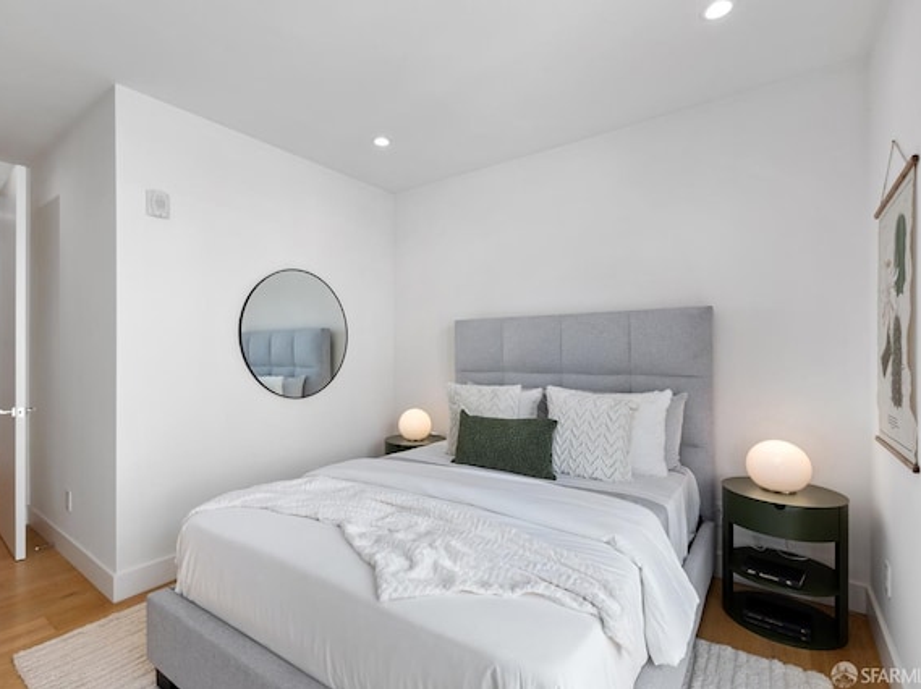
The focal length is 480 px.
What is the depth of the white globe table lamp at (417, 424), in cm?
368.0
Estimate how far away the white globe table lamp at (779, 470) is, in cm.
219.5
